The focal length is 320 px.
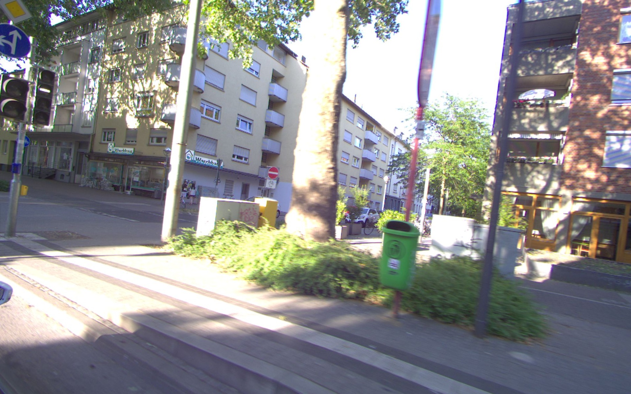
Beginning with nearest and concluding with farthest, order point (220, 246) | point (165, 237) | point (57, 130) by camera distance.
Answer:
point (220, 246) < point (165, 237) < point (57, 130)

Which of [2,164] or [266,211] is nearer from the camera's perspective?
[266,211]

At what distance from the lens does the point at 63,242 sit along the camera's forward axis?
6706 mm

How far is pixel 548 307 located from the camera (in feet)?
20.4

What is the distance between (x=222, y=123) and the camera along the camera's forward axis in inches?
1110

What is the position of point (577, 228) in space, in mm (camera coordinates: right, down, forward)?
(13678, 1126, 16992)

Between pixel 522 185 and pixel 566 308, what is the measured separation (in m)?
13.8

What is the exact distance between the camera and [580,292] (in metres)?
8.03

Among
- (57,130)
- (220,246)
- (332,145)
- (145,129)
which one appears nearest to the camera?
(332,145)

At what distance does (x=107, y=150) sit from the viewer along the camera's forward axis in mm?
29712

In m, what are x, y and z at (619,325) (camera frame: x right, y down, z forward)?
(5.16, 1.97, 5.54)

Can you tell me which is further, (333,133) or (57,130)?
(57,130)

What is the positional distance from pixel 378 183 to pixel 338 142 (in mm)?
49756

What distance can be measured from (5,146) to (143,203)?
38708mm

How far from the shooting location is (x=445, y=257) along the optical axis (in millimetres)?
6207

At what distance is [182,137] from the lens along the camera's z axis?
25.9 feet

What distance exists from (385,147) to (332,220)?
2043 inches

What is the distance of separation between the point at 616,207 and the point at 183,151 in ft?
79.6

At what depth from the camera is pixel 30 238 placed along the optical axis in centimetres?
676

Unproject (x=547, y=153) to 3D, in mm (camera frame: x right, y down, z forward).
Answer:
(13593, -2954, 19163)

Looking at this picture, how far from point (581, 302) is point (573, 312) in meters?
1.30

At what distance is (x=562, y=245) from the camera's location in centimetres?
1697

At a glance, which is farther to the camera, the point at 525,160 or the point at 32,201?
the point at 525,160
